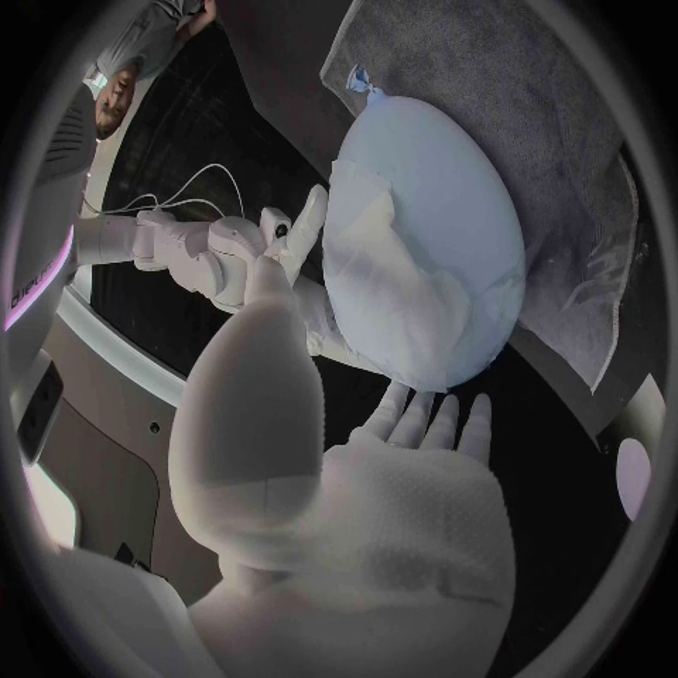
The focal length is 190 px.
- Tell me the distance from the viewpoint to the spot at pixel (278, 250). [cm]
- 17.7 cm
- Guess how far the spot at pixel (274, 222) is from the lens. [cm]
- 21.0 cm
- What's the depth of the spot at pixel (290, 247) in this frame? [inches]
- 6.6 in
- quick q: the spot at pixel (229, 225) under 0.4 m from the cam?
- Yep
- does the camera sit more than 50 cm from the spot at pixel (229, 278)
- Nope
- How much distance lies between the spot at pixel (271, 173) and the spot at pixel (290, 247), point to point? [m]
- 1.028 m
